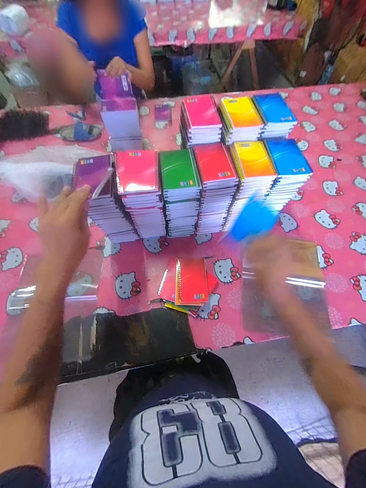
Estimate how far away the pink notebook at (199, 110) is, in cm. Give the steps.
Edges: (182, 111), (218, 111)
Real size ≈ 9.7 cm
Size in the image = 218 − 182 = 36 px
Focal length ≈ 190 px
Depth = focal length × real size / size in the image = 190 × 9.7 / 36 = 51.2 cm
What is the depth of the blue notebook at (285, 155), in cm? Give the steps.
Edges: (265, 141), (311, 173)
Real size ≈ 14.8 cm
Size in the image = √((311 − 265)² + (173 − 141)²) = 56 px
Depth = focal length × real size / size in the image = 190 × 14.8 / 56 = 50.2 cm
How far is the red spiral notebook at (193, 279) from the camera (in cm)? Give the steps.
Edges: (191, 258), (191, 305)
Real size ≈ 13.6 cm
Size in the image = 305 − 258 = 47 px
Depth = focal length × real size / size in the image = 190 × 13.6 / 47 = 55.0 cm
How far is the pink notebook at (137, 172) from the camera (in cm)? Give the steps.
Edges: (137, 150), (137, 193)
Real size ≈ 10.3 cm
Size in the image = 193 − 150 = 43 px
Depth = focal length × real size / size in the image = 190 × 10.3 / 43 = 45.5 cm
